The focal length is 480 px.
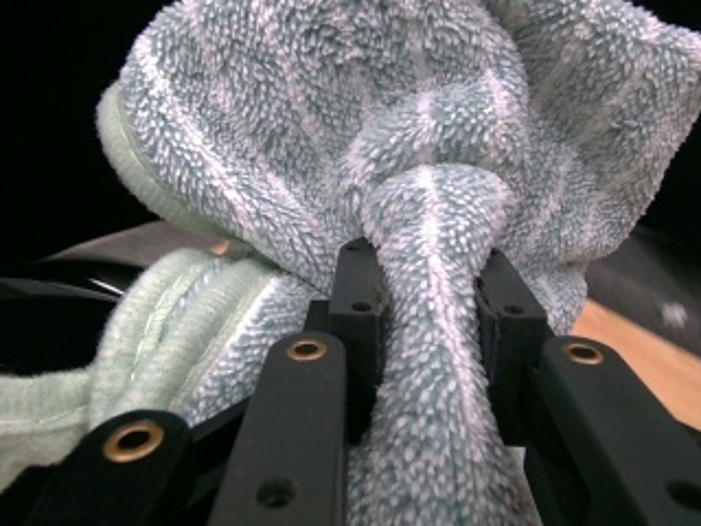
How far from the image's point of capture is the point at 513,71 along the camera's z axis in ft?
0.29

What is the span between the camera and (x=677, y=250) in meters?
1.52

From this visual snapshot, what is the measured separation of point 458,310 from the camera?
0.270 ft

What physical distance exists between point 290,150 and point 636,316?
144.0 cm

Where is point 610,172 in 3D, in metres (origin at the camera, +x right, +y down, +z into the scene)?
(0.056, -0.020, 0.099)

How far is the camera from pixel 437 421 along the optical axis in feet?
0.24

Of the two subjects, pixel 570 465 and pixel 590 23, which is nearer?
pixel 570 465

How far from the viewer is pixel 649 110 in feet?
0.29

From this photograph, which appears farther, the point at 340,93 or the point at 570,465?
the point at 340,93

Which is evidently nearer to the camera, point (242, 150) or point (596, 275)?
point (242, 150)

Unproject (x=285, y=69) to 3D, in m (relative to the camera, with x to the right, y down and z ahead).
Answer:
(-0.012, -0.036, 0.088)

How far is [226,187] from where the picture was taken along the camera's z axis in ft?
0.30

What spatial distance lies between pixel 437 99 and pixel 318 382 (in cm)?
5.8

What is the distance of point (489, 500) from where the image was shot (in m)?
0.07

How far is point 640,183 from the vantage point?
0.10 metres

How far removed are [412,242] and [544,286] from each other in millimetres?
41

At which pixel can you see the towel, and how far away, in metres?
(430,272), 0.085 metres
